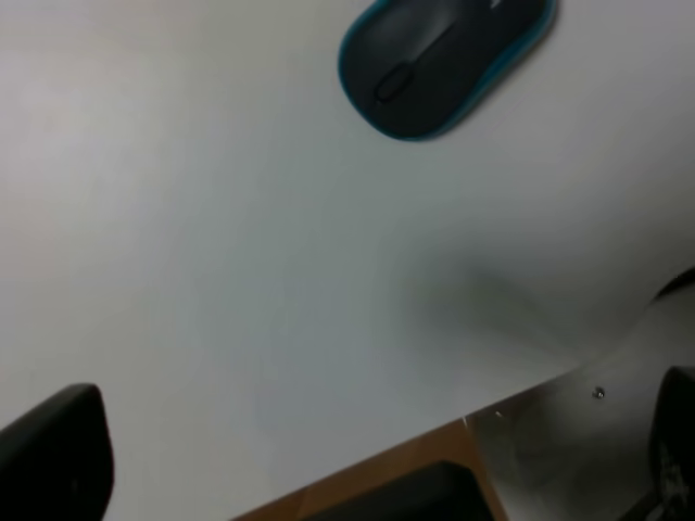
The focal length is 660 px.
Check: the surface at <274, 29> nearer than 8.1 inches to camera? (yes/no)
no
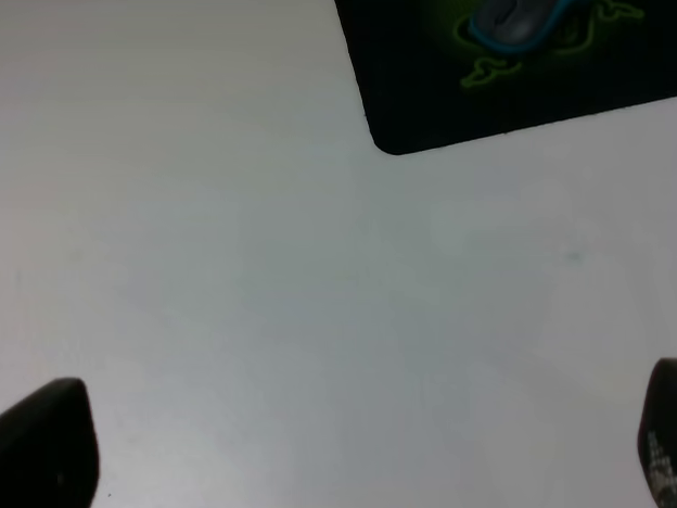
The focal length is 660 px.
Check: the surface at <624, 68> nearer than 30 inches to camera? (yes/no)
yes
